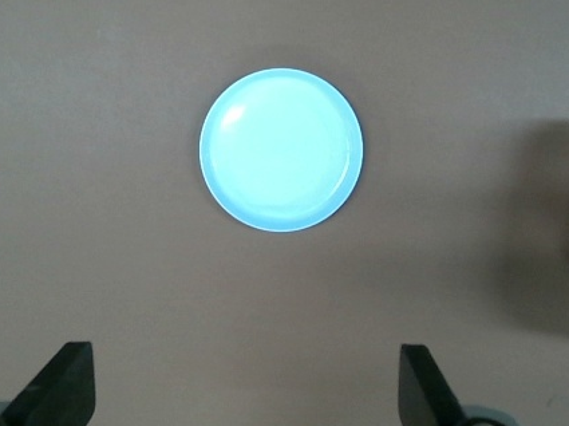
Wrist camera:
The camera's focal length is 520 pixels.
Q1. The light blue plate width?
A) 13.8 inches B) 26.2 inches C) 7.3 inches D) 49.8 inches
A1. C

Q2. depth of the light blue plate
A) 51.1 inches B) 23.7 inches
A2. B

